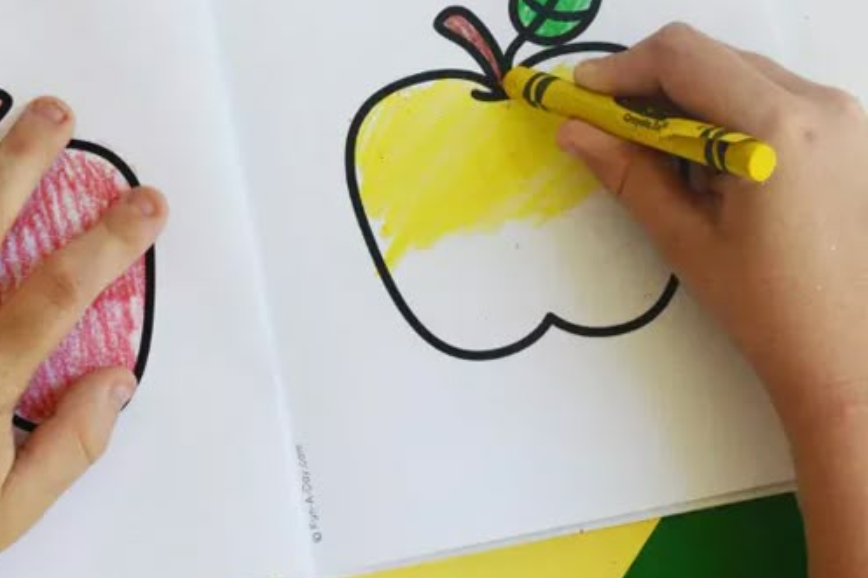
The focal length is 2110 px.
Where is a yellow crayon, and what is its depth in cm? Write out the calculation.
Position in the image: (645, 123)
Opposite edges: (505, 77), (774, 168)
Apparent size = √((774 − 505)² + (168 − 77)²) = 284 px
True size ≈ 6.4 cm
Depth = focal length × true size / apparent size = 2110 × 6.4 / 284 = 47.5 cm
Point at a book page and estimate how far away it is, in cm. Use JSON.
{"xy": [400, 30], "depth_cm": 50.1}
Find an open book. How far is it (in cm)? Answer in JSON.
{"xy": [248, 56], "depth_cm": 50.0}
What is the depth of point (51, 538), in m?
0.491
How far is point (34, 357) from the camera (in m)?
0.478
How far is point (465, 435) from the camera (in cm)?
49.4
